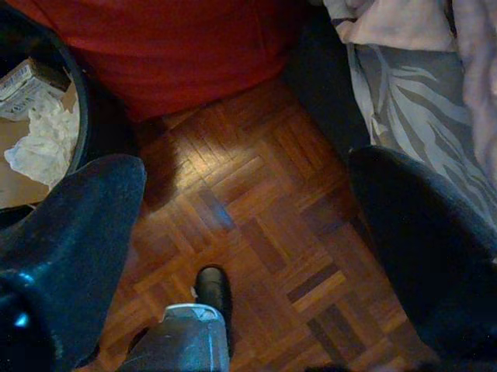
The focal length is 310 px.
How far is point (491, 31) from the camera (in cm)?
20.6
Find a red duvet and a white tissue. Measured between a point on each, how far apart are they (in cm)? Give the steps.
Red duvet: pixel (169, 56), depth ≈ 44.9 cm
White tissue: pixel (40, 155), depth ≈ 47.1 cm
Gap in the image plane ≈ 24.6 cm
Depth gap = 47.1 − 44.9 = 2.2 cm
Total distance = √(gap in the image plane² + depth gap²) = √(24.6² + 2.2²) = 24.7 cm
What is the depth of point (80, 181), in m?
0.073
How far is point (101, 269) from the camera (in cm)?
7.2
